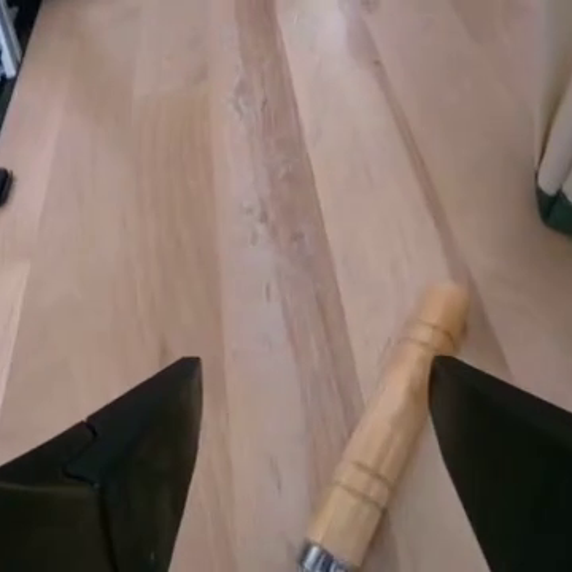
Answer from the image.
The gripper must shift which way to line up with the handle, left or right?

Right

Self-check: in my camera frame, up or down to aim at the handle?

Down

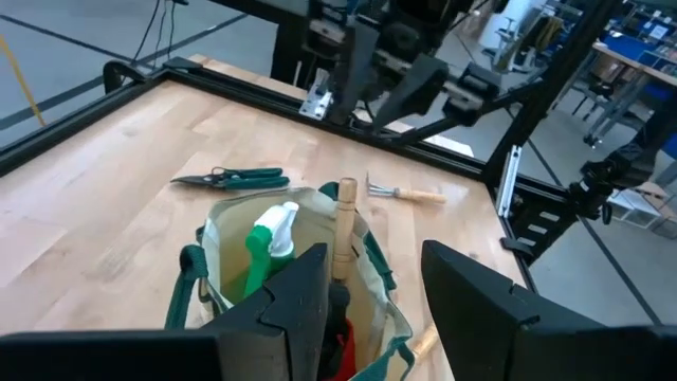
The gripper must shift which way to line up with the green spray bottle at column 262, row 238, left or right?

Left

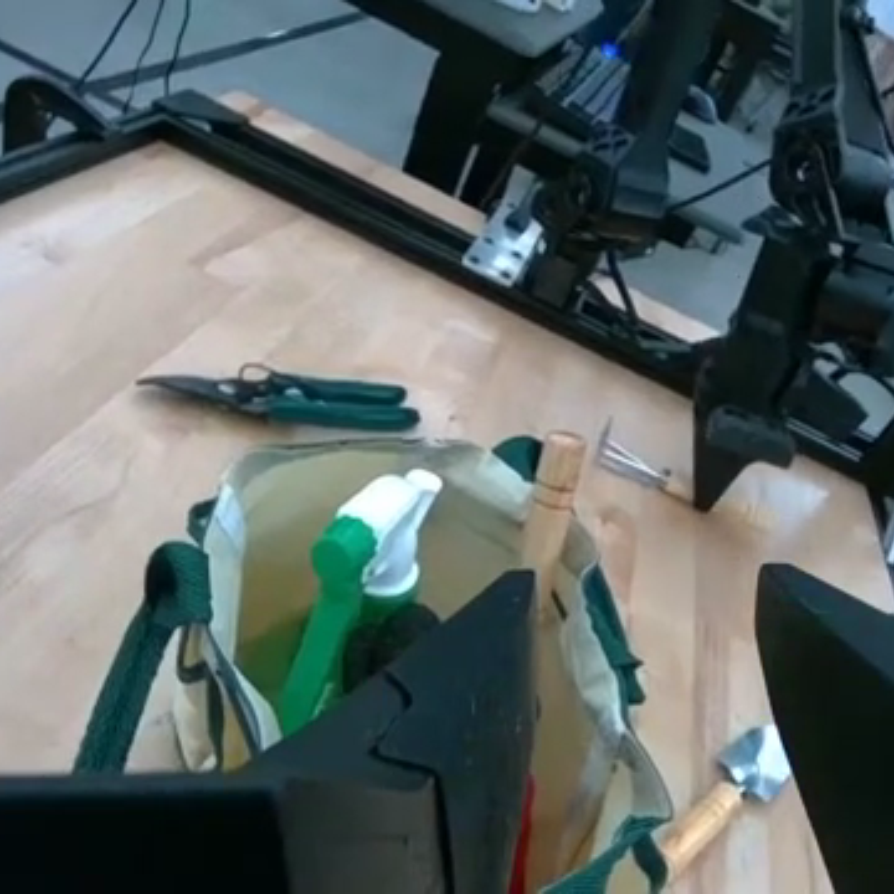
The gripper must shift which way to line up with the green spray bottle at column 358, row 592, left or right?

Left

